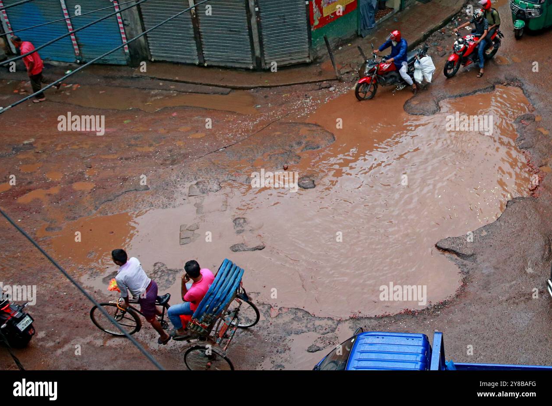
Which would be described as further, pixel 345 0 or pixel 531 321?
pixel 345 0

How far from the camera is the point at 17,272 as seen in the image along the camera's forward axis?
332 inches

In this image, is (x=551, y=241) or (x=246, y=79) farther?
(x=246, y=79)

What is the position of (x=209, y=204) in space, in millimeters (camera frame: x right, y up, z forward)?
(-1200, -27, 9465)

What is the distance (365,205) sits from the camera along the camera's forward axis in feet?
30.0

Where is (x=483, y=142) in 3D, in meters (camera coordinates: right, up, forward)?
(4.01, 1.17, 10.16)

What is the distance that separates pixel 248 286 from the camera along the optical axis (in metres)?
8.00

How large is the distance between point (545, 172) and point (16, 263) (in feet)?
30.3

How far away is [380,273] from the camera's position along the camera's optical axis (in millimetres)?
7986

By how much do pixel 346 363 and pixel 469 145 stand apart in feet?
20.1

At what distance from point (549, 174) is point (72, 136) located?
9.56 metres

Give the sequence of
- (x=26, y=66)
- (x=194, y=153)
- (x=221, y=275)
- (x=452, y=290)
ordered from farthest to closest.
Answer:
(x=26, y=66), (x=194, y=153), (x=452, y=290), (x=221, y=275)

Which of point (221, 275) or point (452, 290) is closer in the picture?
point (221, 275)

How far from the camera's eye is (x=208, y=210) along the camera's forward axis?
933 cm

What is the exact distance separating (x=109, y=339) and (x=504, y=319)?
18.1ft

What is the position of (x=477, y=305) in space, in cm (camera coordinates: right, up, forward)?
(285, -144, 745)

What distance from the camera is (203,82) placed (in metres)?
13.1

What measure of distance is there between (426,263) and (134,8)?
9.65 m

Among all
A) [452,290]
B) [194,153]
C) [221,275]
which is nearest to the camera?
[221,275]

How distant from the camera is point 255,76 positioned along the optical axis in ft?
43.1

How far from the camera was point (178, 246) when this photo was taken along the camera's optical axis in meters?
8.74

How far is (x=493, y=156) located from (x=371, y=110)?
9.28ft

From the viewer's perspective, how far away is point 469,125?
1061 cm
